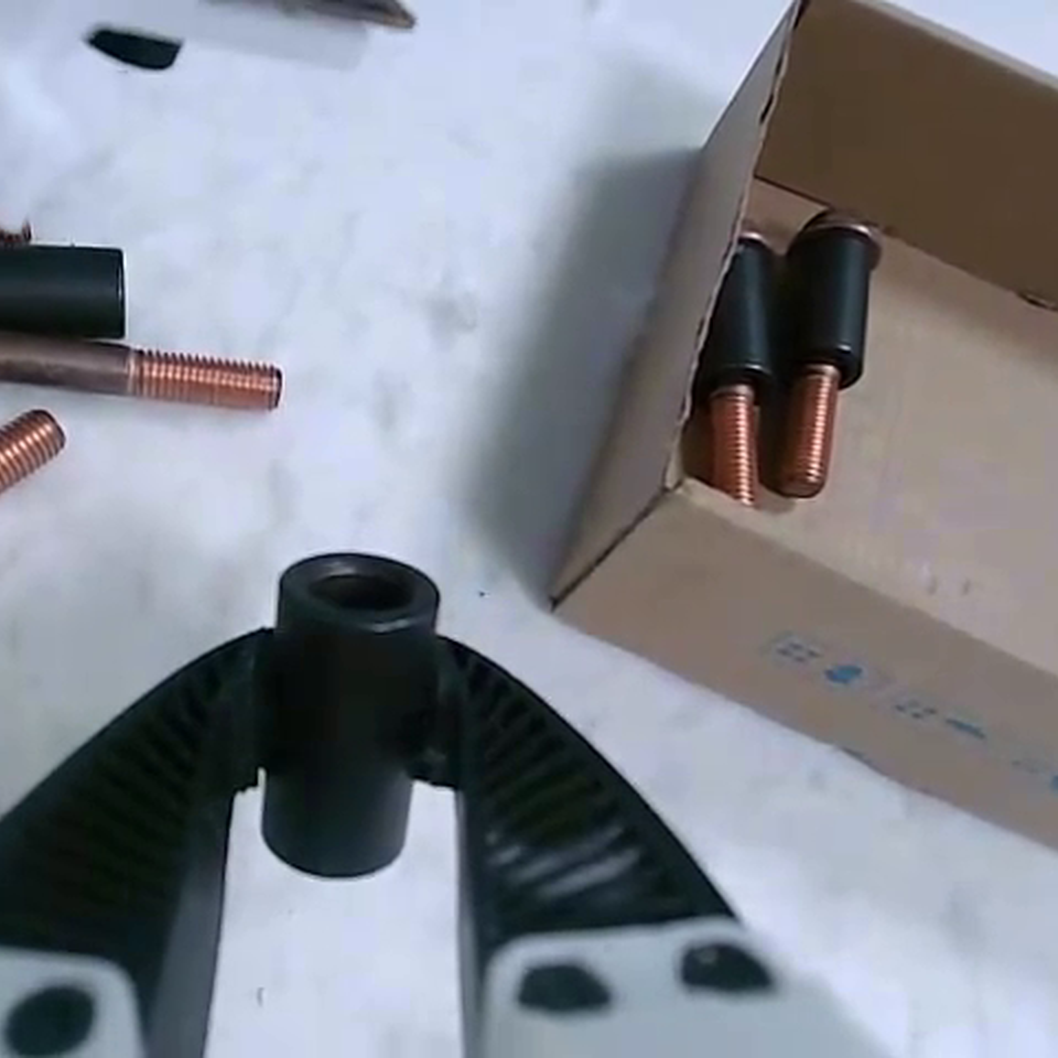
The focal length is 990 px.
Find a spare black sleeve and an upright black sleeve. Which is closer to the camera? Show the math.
Spare black sleeve: pixel (27, 289), depth ≈ 18.4 cm
Upright black sleeve: pixel (349, 695), depth ≈ 11.8 cm
Compare the depths: 11.8 < 18.4
Closer to the camera: upright black sleeve
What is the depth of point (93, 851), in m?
0.09
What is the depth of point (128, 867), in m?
0.09
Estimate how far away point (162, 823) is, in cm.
9.5
